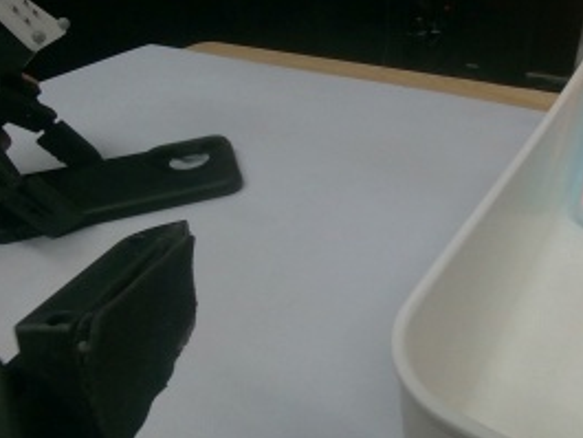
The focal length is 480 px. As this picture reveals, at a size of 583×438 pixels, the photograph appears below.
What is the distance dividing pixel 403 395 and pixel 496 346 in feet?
0.42

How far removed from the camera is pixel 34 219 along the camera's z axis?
1.015ft

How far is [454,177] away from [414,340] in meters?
0.24

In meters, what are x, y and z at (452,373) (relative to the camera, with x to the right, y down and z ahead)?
(0.054, 0.052, 0.156)

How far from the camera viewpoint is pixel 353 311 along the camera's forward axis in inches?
9.23

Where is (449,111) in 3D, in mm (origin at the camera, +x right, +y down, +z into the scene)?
(140, -95, 409)

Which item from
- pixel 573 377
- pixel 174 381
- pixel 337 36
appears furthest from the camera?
pixel 337 36

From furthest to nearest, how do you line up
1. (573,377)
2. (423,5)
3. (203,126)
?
(423,5), (203,126), (573,377)

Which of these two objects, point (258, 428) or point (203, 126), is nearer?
point (258, 428)

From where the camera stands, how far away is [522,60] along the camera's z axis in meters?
1.59

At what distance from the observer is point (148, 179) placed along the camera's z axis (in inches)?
13.80

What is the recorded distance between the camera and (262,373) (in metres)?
0.21

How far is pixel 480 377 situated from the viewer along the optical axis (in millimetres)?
190

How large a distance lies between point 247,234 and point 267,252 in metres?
0.02

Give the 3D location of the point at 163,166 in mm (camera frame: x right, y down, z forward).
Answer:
(-92, -39, 362)

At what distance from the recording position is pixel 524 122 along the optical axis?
379 millimetres

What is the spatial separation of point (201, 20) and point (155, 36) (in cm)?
20.5

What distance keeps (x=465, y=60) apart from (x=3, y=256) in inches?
79.82

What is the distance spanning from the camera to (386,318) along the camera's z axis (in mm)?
228

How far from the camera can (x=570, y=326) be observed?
0.21 metres

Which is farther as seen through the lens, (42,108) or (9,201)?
(42,108)

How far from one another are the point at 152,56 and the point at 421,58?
1382mm

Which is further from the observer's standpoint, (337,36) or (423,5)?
(423,5)
